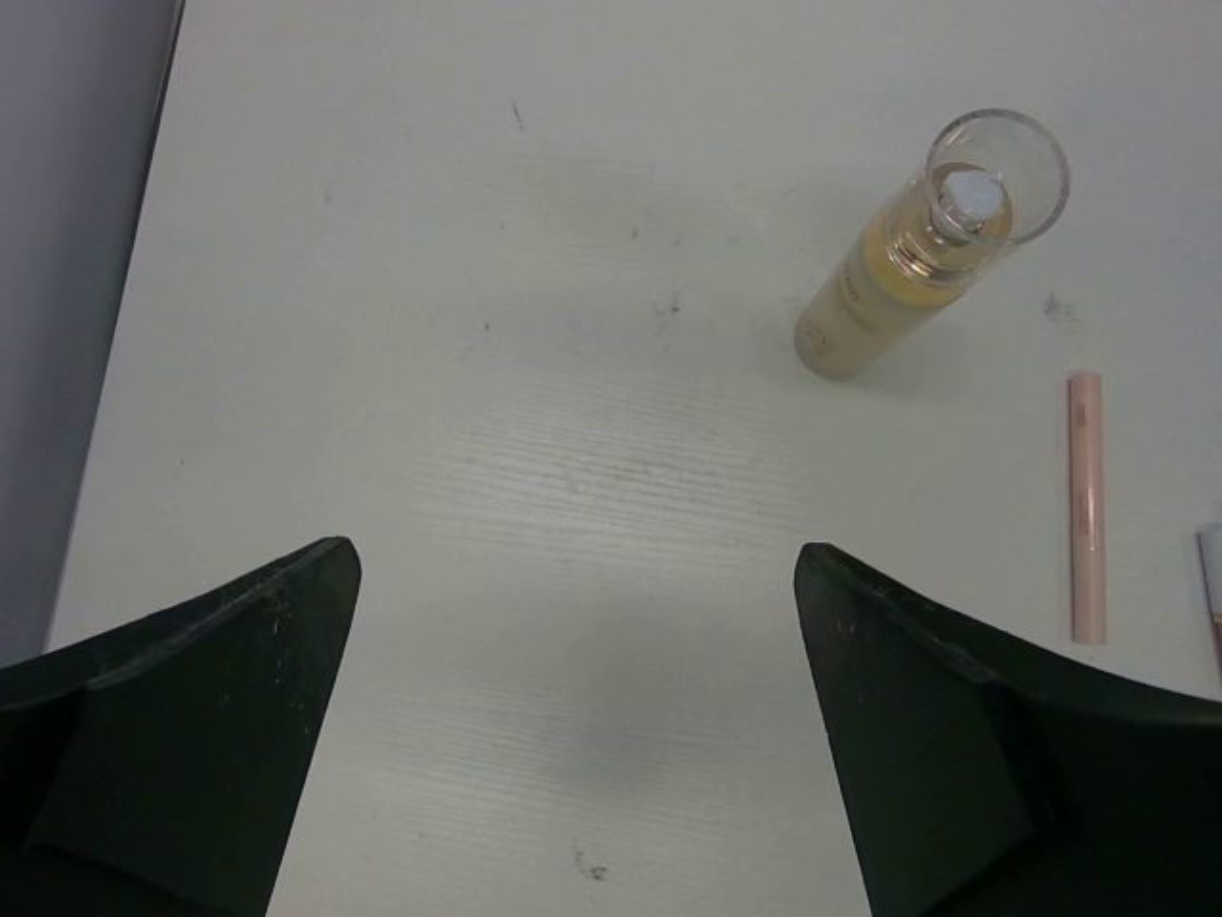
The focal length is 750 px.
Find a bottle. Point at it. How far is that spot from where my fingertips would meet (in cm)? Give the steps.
Where the fingertips would meet: pixel (575, 555), depth ≈ 14.9 cm
Bottle: pixel (990, 190), depth ≈ 21.7 cm
Ahead = object depth − fingertip depth = 21.7 − 14.9 = 6.8 cm
Right of the fingertips ≈ 11.9 cm
Down from the fingertips ≈ -9.9 cm
Straight-line distance = √(ahead² + right² + down²) = √(6.8² + 11.9² + (-9.9)²) = 16.9 cm
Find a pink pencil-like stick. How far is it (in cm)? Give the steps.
Pixel: (1083, 383)
Edge pixels: (1085, 373), (1089, 642)
Size in pixels = √((1089 − 1085)² + (642 − 373)²) = 269 px
True size ≈ 13.0 cm
Distance = focal length × true size ÷ size in pixels = 750 × 13.0 ÷ 269 = 36.2 cm
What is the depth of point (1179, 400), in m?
0.363
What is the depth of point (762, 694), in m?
0.352
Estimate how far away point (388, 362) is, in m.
0.378
